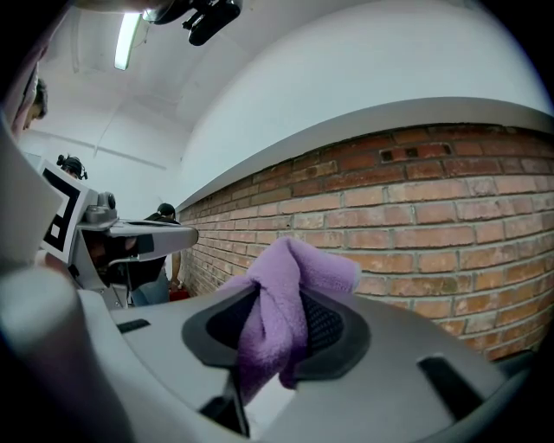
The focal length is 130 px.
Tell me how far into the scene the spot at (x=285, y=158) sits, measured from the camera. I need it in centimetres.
approximately 45.8 cm
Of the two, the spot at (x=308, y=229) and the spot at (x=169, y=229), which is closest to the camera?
the spot at (x=169, y=229)
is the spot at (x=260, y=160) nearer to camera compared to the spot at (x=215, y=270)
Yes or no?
yes
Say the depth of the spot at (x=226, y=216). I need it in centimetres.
approximately 75.8 cm
